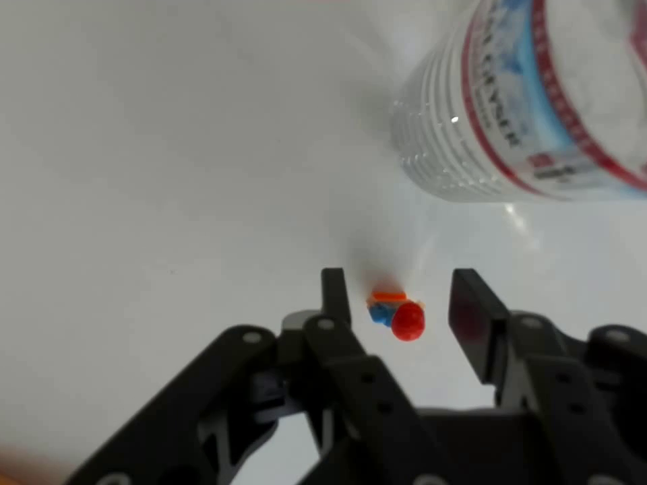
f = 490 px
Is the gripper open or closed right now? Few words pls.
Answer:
Open, jaws apart.
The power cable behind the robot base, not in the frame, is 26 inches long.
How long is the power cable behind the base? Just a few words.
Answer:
26 inches
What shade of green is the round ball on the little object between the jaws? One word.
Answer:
Red
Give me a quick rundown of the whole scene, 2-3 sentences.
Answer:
A black two-jaw gripper reaches in from the bottom over a plain white surface. A small red, blue and orange object sits between its jaws. A clear plastic bottle with a red, white and blue label stands at the upper right.
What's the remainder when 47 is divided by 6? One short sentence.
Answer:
The remainder is 5.
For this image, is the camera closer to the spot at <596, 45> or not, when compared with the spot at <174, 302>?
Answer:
yes
